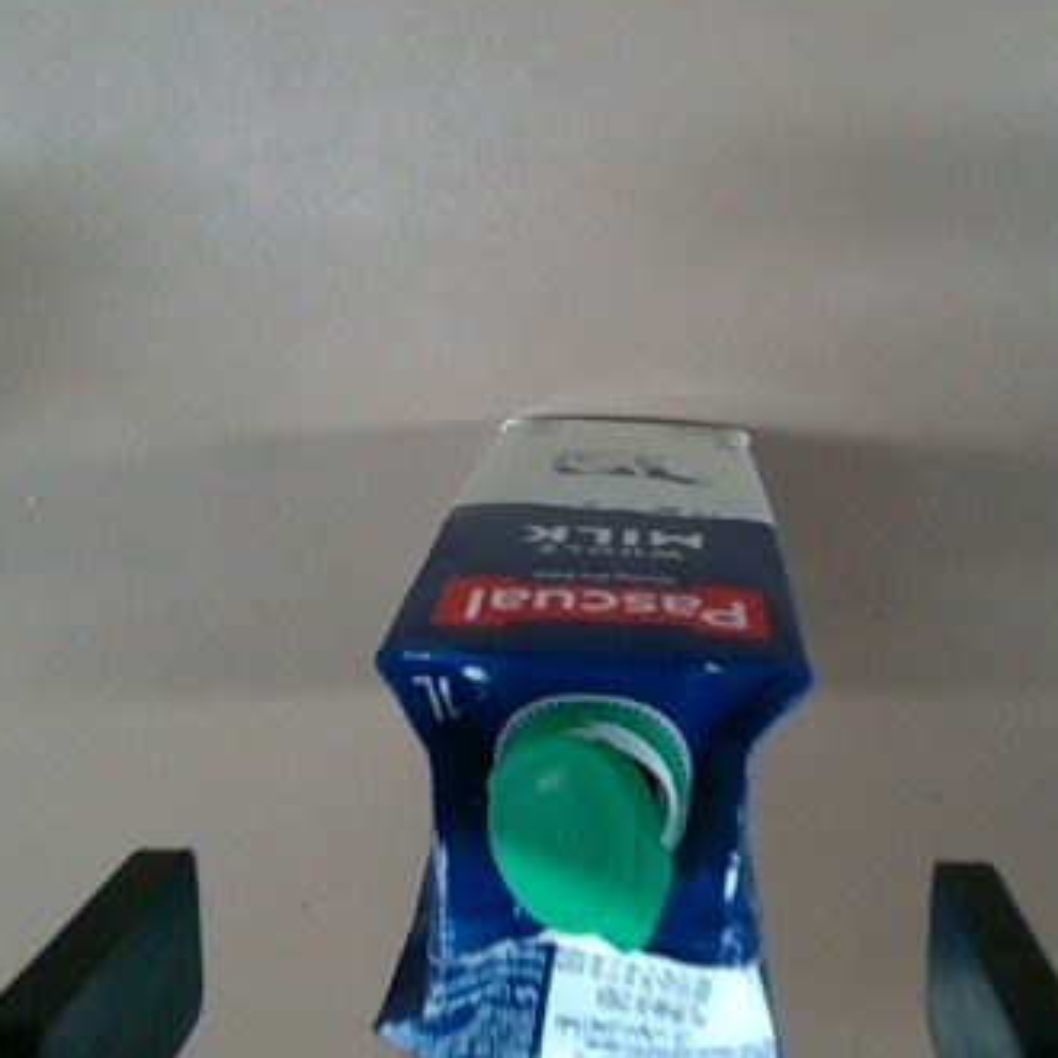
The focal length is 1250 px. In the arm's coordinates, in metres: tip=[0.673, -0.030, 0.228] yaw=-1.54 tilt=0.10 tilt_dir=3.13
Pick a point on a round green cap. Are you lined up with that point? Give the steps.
Round green cap: at (575, 815)
Spot straight below the gripper: (575, 855)
Offset right in the picture ≈ 0.000 m
Offset up in the picture ≈ 0.006 m
Picture right, in the arm's axes = (cos(yaw), sin(yaw)) = (cos(-1.54), sin(-1.54)) = (0.031, -1.000)
Picture up, in the arm's axes = (-sin(yaw), cos(yaw)) = (1.000, 0.031)
Move = offset right · picture right + offset up · picture up = 0.000 · (0.031, -1.000) + 0.006 · (1.000, 0.031) = (0.006, 0.000) m
Goal = tip + move = (0.673, -0.030) + (0.006, 0.000) = (0.679, -0.030) m
Length of the move = √(0.006² + 0.000²) = 0.006 m
Lined up (within 0.02 m)? 0.006 < 0.02, so yes
